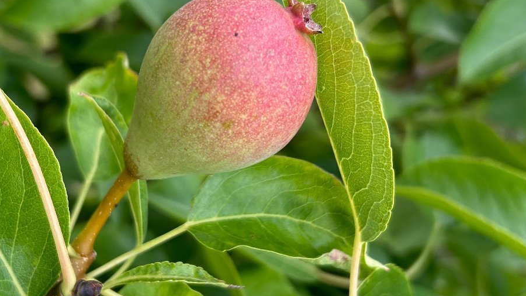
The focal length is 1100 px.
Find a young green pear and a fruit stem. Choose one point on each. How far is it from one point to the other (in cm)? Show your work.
Young green pear: at (221, 85), depth ≈ 19.1 cm
Fruit stem: at (102, 213), depth ≈ 20.4 cm
Offset in the image plane ≈ 3.2 cm
Depth offset = 20.4 − 19.1 = 1.3 cm
Straight-line distance = √(offset in the image plane² + depth offset²) = √(3.2² + 1.3²) = 3.5 cm
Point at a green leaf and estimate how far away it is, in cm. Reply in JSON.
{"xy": [339, 82], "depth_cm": 20.9}
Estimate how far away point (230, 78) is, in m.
0.190
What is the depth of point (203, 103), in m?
0.192
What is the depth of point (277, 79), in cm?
19.2
